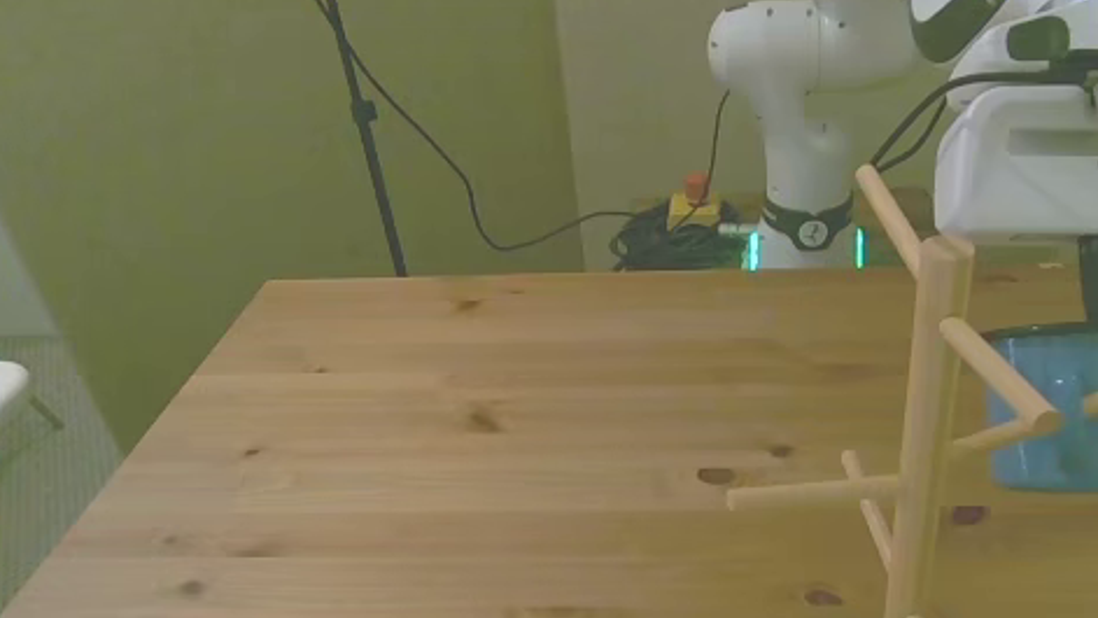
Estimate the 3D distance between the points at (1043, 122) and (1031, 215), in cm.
5.1
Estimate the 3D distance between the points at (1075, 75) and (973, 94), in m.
0.052
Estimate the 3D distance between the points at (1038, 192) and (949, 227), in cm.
4.6
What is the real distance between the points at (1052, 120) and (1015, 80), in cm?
3.0
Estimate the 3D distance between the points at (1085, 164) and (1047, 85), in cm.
4.4
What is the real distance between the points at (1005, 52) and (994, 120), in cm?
3.3
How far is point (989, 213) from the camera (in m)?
0.462
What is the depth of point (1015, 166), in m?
0.465
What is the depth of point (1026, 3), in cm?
51.6
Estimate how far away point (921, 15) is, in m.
0.578
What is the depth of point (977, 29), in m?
0.546
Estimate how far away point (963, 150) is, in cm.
46.2
